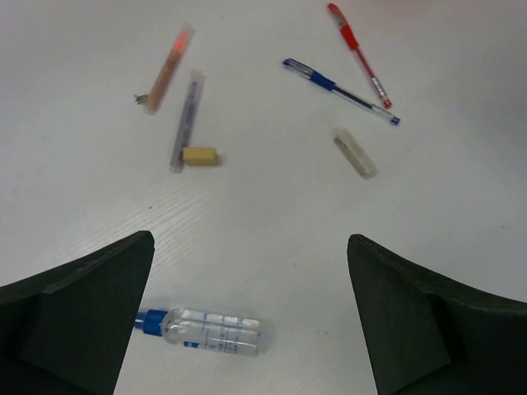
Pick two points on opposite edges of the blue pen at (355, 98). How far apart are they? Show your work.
Real span: about 14.8 cm
Edges: (284, 60), (399, 121)
Apparent span = sqrt((399 - 284)^2 + (121 - 60)^2) = 130 px
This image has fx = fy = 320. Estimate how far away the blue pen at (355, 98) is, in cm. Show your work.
Depth = focal length * real span / apparent span = 320 * 14.8 / 130 = 36.4 cm
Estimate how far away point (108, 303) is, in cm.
10.8
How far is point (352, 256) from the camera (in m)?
0.142
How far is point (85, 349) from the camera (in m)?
0.094
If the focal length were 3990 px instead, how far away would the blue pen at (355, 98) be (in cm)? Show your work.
Depth = focal length * real span / apparent span = 3990 * 14.8 / 130 = 454.2 cm
